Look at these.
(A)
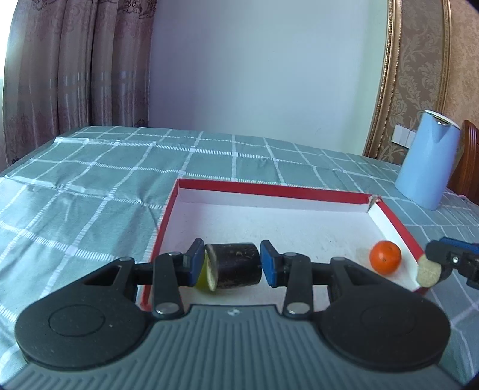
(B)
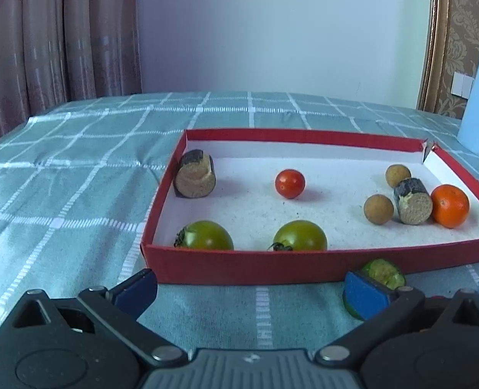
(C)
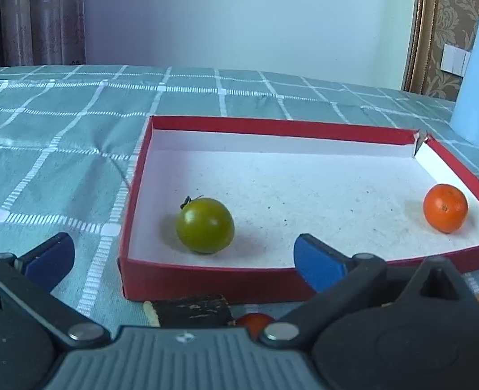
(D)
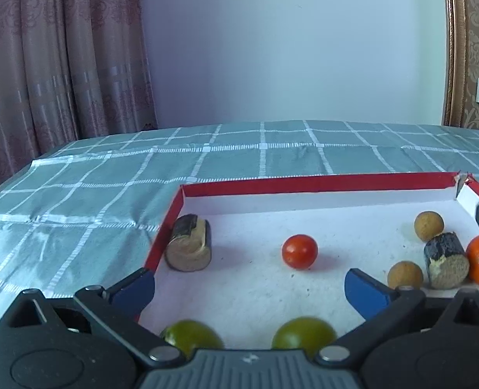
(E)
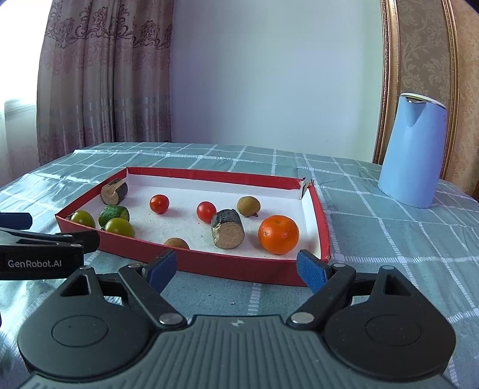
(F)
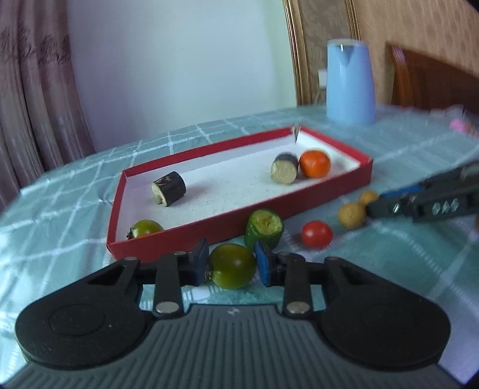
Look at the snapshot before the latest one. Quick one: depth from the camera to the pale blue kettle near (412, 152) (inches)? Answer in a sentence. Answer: The pale blue kettle near (412, 152) has a depth from the camera of 13.5 inches.
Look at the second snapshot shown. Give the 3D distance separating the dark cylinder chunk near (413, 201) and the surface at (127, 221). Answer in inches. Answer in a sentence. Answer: Taking depth into account, the dark cylinder chunk near (413, 201) and the surface at (127, 221) are 9.6 inches apart.
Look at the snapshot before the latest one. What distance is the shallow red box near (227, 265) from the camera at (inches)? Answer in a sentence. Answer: Along the camera's viewing axis, the shallow red box near (227, 265) is 7.4 inches out.
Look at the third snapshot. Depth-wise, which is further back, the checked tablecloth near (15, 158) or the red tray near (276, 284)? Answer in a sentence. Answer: Of the pair the checked tablecloth near (15, 158) and the red tray near (276, 284), the one farther out is the checked tablecloth.
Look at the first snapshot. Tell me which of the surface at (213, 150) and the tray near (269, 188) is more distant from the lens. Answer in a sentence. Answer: Given the surface at (213, 150) and the tray near (269, 188), the farther one from the lens is the surface at (213, 150).
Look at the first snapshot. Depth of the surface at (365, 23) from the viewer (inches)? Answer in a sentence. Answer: Looking through the camera, the surface at (365, 23) is about 28.2 inches away.
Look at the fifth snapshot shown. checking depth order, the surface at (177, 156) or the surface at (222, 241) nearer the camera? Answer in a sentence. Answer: Comparing how far the surface at (177, 156) and the surface at (222, 241) are from the camera, the nearer is the surface at (222, 241).
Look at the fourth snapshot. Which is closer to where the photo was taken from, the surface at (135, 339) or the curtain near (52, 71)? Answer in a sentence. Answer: Of the surface at (135, 339) and the curtain near (52, 71), the camera is closer to the surface at (135, 339).
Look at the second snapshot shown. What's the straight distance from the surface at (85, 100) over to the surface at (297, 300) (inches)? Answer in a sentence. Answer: The Euclidean distance from the surface at (85, 100) to the surface at (297, 300) measures 26.8 inches.
